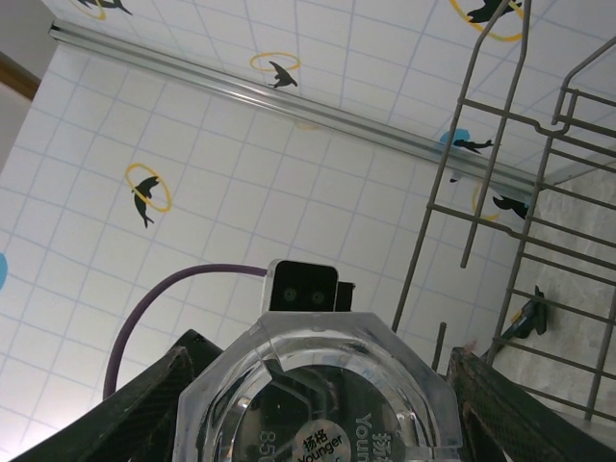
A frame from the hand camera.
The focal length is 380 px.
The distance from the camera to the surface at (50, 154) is 714 mm.
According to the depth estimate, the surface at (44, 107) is 723 mm from the camera.
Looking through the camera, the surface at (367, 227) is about 696 mm away.
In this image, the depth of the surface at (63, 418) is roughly 665 mm.
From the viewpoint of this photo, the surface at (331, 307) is 236 mm away.
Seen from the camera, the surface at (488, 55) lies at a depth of 429 mm.
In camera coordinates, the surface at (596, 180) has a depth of 490 mm.
